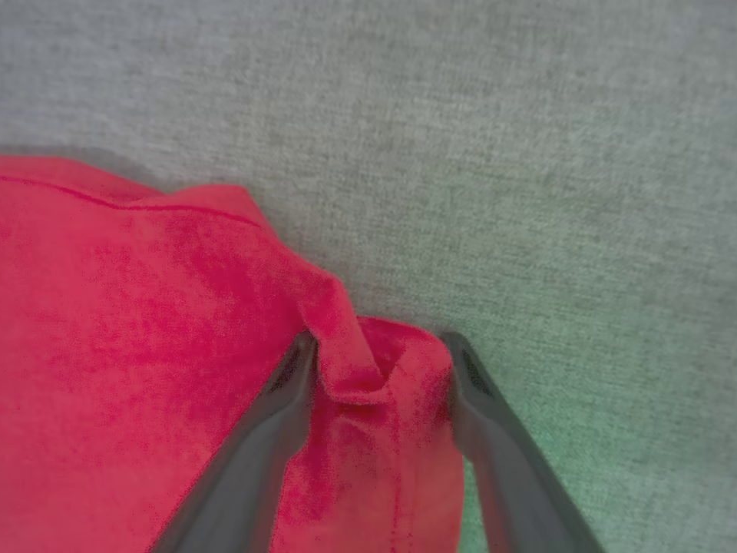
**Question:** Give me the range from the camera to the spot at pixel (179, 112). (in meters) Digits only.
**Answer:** 0.096

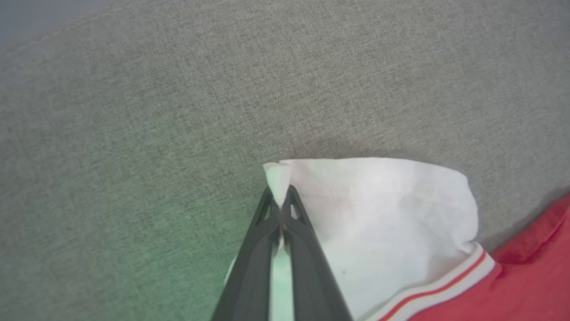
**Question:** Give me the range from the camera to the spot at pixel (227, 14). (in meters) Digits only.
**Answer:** 0.112

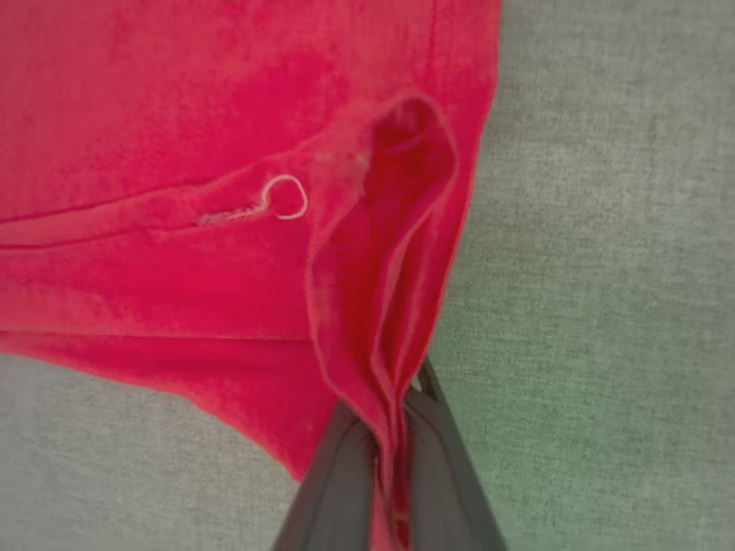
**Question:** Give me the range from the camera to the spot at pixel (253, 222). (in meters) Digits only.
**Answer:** 0.107

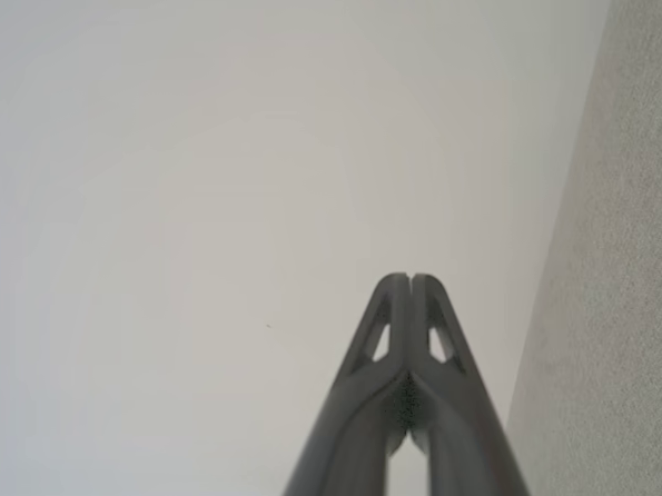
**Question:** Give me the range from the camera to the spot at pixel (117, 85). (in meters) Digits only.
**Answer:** 0.528

